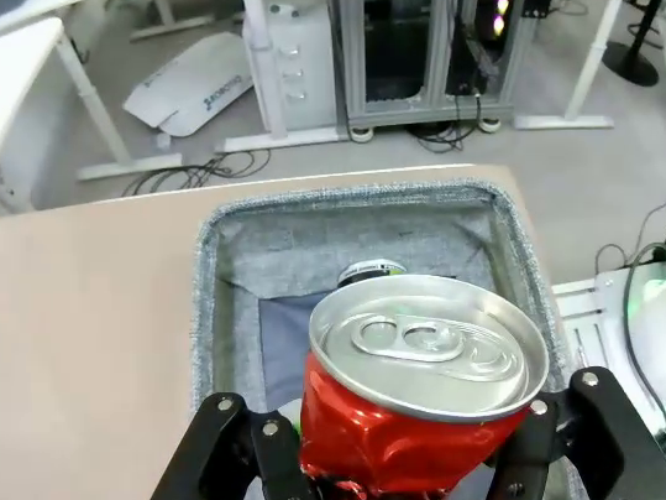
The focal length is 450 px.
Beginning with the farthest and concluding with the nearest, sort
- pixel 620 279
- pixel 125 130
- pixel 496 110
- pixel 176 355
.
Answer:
1. pixel 125 130
2. pixel 496 110
3. pixel 620 279
4. pixel 176 355

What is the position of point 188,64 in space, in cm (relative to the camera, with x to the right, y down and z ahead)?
(-65.1, -83.1, 183.2)

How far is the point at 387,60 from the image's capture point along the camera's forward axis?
4.729ft

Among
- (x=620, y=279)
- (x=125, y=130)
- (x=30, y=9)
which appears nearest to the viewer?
(x=620, y=279)

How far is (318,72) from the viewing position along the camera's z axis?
4.728 ft

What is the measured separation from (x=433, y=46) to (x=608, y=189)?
0.845 m

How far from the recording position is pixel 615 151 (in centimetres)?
154.7

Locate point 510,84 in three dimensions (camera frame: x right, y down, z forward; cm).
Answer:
(61.8, -56.8, 139.9)

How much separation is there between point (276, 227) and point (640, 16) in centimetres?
315.2

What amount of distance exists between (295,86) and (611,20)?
1.137 meters

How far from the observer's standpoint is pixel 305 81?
1465 millimetres

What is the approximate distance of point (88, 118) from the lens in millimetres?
1796

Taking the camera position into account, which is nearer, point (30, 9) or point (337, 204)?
point (337, 204)

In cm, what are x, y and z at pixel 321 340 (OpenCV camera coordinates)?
(-0.2, 2.0, 9.9)

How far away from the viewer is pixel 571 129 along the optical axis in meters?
1.608

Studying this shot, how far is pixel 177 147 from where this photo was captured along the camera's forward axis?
1658 mm

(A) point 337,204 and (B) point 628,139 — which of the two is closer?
(A) point 337,204

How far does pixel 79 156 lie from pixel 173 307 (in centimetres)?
168.8

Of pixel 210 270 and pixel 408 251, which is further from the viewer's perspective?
pixel 408 251

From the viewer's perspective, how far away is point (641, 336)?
0.428 meters

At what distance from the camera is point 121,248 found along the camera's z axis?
1.279ft

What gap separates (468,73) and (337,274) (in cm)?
133.5

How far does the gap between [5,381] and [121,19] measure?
8.565 ft
